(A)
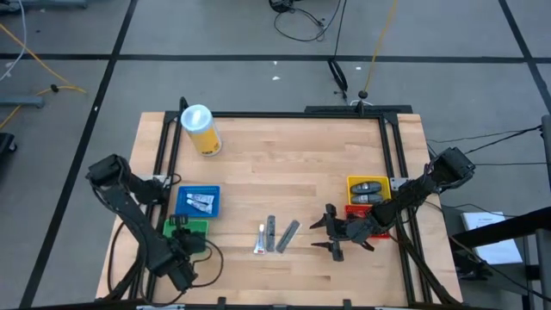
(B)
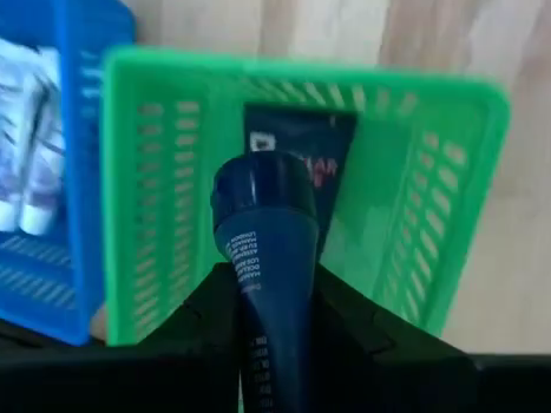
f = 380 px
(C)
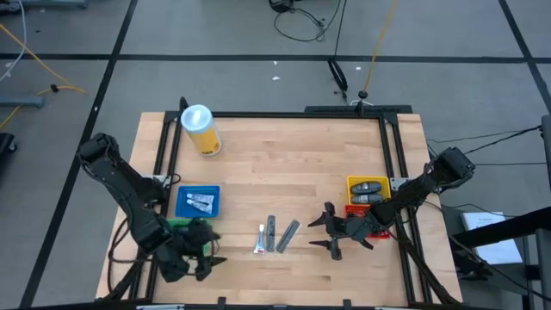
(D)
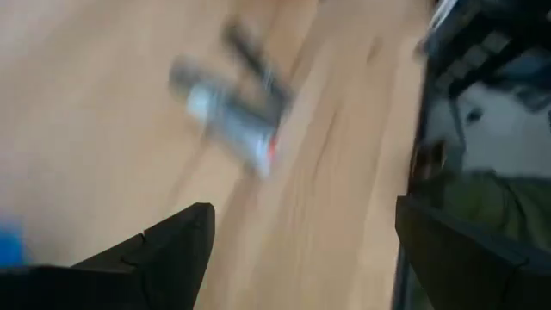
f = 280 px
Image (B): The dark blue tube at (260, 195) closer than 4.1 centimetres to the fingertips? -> yes
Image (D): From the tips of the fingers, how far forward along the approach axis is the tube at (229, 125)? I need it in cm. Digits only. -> 18.6
